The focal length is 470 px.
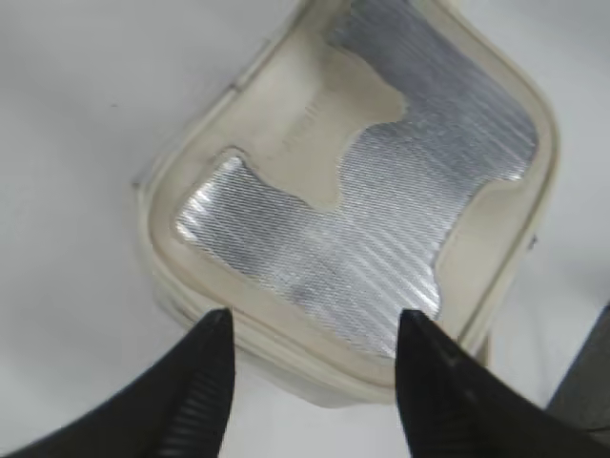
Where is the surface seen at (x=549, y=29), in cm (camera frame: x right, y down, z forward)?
(22.2, -16.7, 43.0)

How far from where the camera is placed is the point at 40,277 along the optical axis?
0.316 m

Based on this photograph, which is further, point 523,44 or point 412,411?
point 523,44

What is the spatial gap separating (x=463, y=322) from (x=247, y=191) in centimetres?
10.6

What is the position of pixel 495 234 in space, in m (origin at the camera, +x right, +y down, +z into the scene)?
(0.085, 0.009, 0.211)

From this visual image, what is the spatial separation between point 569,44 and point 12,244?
1.583ft

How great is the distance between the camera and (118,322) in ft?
1.030

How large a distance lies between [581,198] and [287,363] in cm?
31.7

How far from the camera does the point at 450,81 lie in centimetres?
22.8

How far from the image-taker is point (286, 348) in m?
0.183

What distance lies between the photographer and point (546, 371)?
0.341 metres

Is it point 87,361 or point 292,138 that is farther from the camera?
point 87,361

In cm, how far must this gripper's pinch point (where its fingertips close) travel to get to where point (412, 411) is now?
2.7

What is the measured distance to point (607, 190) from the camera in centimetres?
39.0

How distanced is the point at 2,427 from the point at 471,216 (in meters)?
0.300

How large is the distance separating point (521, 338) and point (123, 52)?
1.220ft

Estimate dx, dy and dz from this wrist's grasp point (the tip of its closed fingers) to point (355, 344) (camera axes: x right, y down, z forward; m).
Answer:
(0.018, 0.018, 0.069)

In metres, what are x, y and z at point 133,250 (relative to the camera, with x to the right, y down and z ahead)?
(-0.119, 0.026, 0.328)

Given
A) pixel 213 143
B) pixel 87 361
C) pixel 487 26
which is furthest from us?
pixel 487 26

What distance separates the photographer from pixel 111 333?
312 millimetres

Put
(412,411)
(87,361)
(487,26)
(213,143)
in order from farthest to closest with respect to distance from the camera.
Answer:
(487,26) > (87,361) > (213,143) > (412,411)

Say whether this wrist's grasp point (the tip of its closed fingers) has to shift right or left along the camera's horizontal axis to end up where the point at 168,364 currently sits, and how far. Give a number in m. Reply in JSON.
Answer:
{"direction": "left", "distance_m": 0.029}

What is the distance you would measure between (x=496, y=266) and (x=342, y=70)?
0.112 meters

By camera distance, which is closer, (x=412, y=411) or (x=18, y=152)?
(x=412, y=411)

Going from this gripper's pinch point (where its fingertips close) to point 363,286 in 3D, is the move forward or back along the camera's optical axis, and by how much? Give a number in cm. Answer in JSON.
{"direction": "forward", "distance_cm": 7.6}

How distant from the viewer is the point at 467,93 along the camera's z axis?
8.96 inches

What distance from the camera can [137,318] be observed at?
1.037 feet
